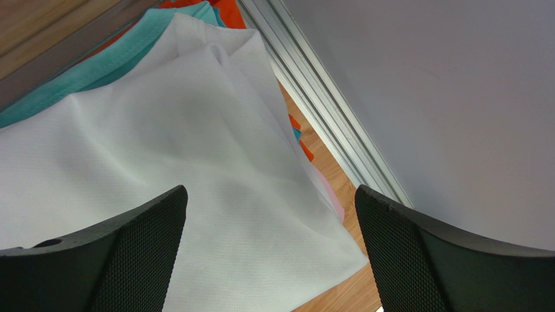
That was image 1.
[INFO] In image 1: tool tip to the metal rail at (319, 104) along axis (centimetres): 18.1
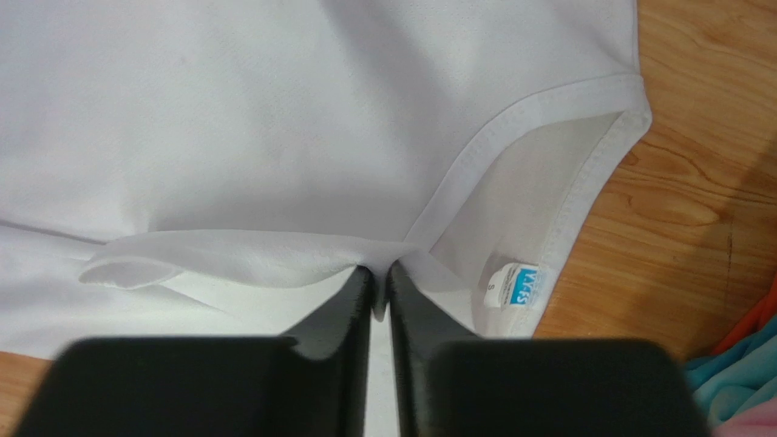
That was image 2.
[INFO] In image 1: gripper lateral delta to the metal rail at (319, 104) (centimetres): 5.5 right
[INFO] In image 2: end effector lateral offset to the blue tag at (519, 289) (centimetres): 7.0 right
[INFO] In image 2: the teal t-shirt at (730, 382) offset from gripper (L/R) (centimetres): 16.3 right
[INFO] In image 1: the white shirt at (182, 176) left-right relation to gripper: left
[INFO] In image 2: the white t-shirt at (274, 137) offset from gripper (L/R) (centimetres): 5.0 left
